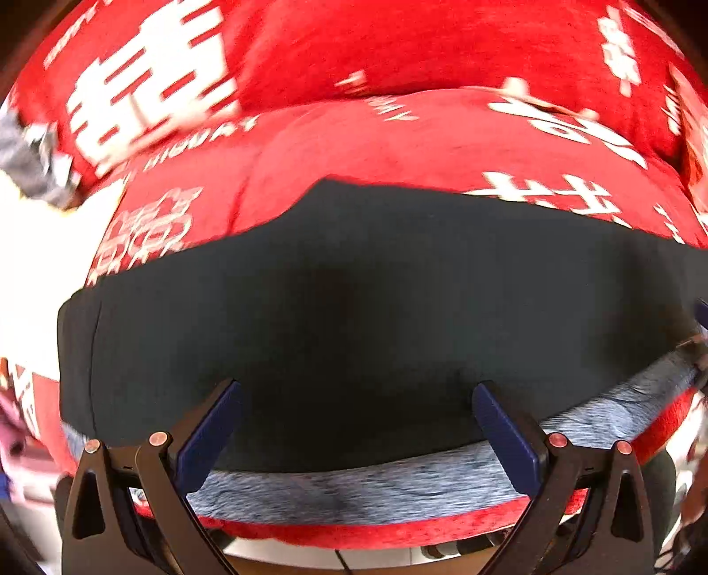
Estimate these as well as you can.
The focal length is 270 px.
the point at (235, 281) depth (from camera) ... 6.2 inches
the point at (139, 313) depth (from camera) ... 6.1 inches
the point at (454, 485) depth (from camera) ... 4.3 inches
the point at (372, 345) depth (from camera) ... 5.3 inches
the point at (364, 87) depth (from camera) ... 12.2 inches
the point at (129, 229) depth (from camera) ... 9.2 inches
the point at (388, 241) camera range ... 6.1 inches
